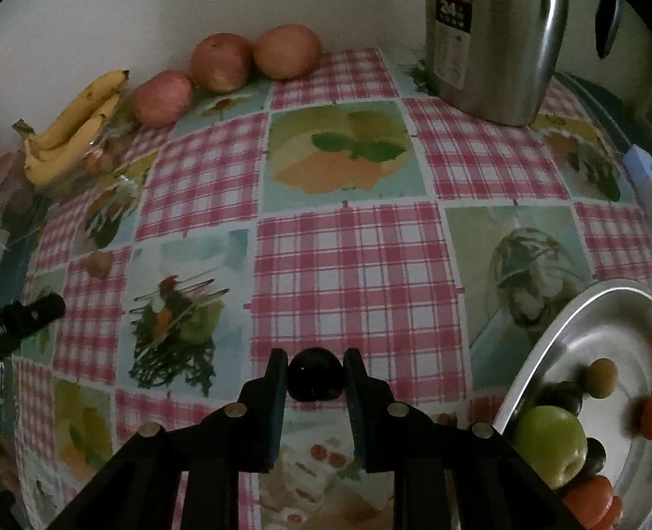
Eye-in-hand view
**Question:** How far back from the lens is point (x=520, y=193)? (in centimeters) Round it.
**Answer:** I'd estimate 17 cm.

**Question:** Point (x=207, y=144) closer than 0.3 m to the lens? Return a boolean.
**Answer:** true

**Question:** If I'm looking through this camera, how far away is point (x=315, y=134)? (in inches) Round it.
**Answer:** Somewhere near 8 in.

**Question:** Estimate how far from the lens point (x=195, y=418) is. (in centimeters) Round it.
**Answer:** Its depth is about 15 cm.

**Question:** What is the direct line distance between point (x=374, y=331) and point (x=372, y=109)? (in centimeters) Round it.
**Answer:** Around 18 cm, point to point.

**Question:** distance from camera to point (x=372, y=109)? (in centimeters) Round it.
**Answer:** 22 cm, roughly.

